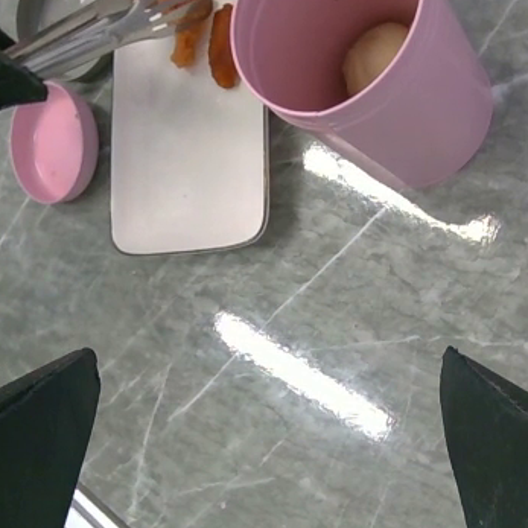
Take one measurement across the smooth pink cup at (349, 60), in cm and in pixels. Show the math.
Real size ≈ 10.2 cm
Opposite edges: (264, 101), (453, 11)
Apparent size = √((453 − 264)² + (101 − 11)²) = 209 px
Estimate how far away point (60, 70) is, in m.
0.48
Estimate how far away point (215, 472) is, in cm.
47.9
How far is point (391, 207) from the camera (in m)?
0.42
